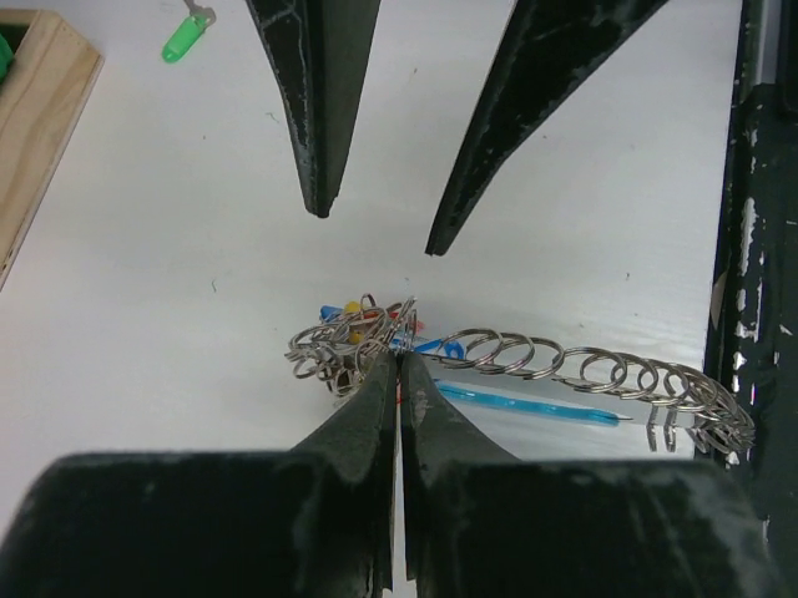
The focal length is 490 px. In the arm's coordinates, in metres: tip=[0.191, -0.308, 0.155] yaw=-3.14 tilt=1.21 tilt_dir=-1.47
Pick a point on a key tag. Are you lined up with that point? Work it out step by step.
Key tag: pixel (197, 21)
Going straight down, the gripper lands at: (462, 406)
Gap right in the image ≈ -0.208 m
Gap up in the image ≈ 0.325 m
Image right, in the arm's axes = (cos(yaw), sin(yaw)) = (cos(-3.14), sin(-3.14)) = (-1.000, -0.002)
Image up, in the arm's axes = (-sin(yaw), cos(yaw)) = (0.002, -1.000)
Move = gap right × image right + gap up × image up = -0.208 × (-1.000, -0.002) + 0.325 × (0.002, -1.000) = (0.209, -0.325) m
Goal = tip + move = (0.191, -0.308) + (0.209, -0.325) = (0.400, -0.633) m
Length of the move = √(0.209² + (-0.325)²) = 0.386 m
Lined up (within 0.02 m)? 0.386 ≥ 0.02, so no
